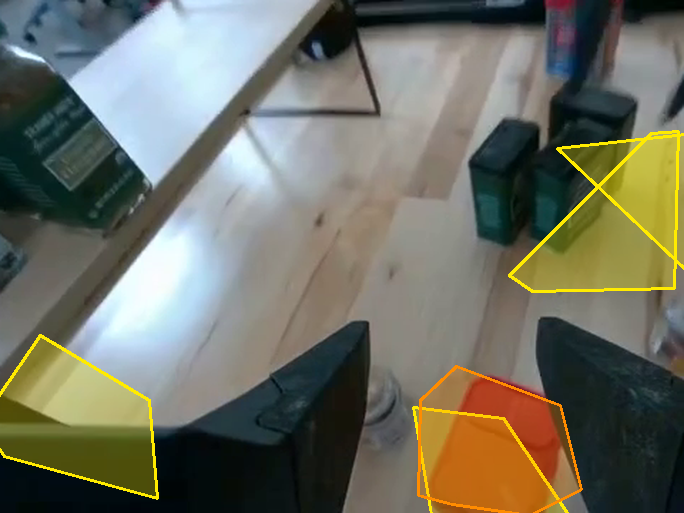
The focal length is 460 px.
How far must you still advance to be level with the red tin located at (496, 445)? 6.8 centimetres
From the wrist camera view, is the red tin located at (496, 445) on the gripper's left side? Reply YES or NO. NO
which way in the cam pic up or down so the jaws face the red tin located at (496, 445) Down
